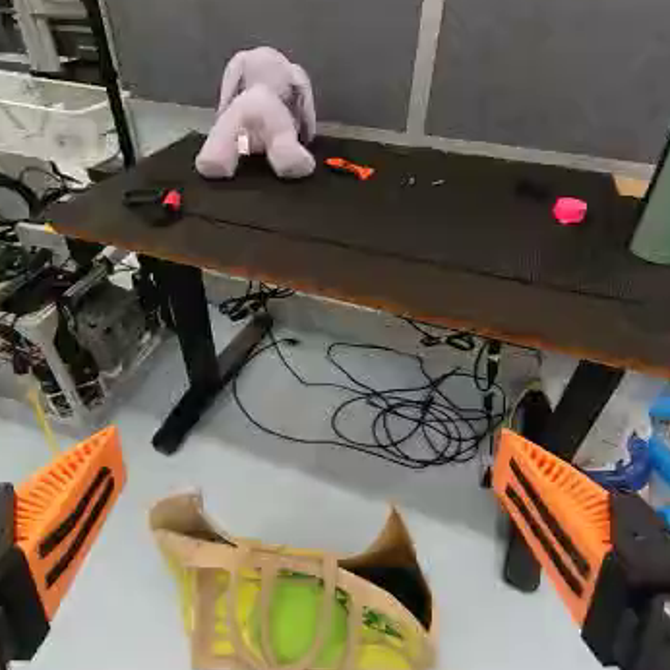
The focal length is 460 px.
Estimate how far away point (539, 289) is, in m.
0.653
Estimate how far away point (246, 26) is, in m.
1.133
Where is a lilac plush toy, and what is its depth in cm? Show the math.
Location: (264, 95)
Edges: (255, 49), (255, 152)
Size in the image = 152 - 49 = 103 px
Actual size ≈ 19.7 cm
Depth = focal length * actual size / size in the image = 460 * 19.7 / 103 = 88.0 cm
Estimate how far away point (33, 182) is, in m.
1.203
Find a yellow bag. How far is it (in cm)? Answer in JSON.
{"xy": [316, 618], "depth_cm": 78.4}
